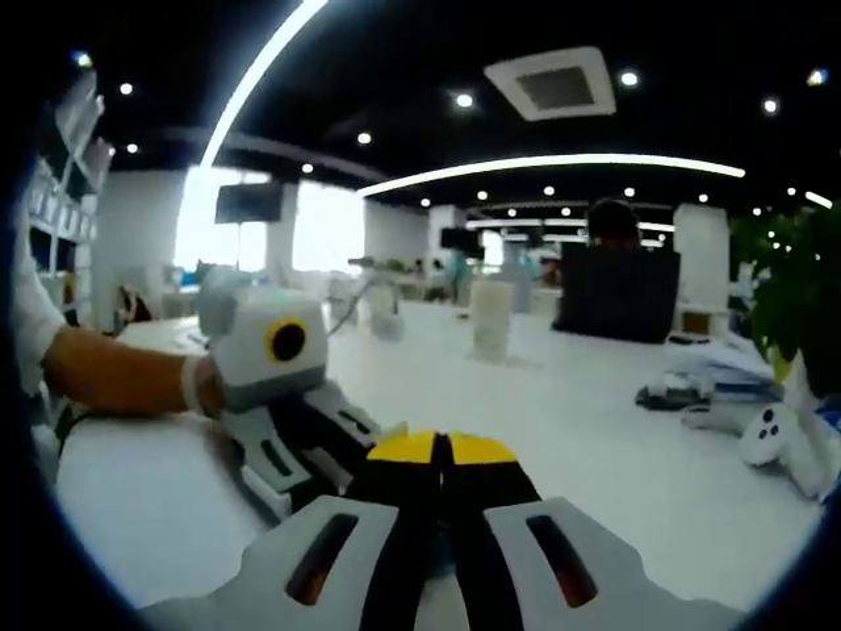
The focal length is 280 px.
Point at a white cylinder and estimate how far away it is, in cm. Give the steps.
Location: (492, 296)
Opposite edges: (472, 321), (509, 321)
Apparent size = 509 − 472 = 37 px
True size ≈ 6.1 cm
Depth = focal length × true size ÷ apparent size = 280 × 6.1 ÷ 37 = 46.2 cm
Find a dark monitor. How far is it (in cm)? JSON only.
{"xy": [241, 203], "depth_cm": 172.4}
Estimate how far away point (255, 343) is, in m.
0.125
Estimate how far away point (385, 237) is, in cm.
603.5
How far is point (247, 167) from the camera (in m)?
3.510
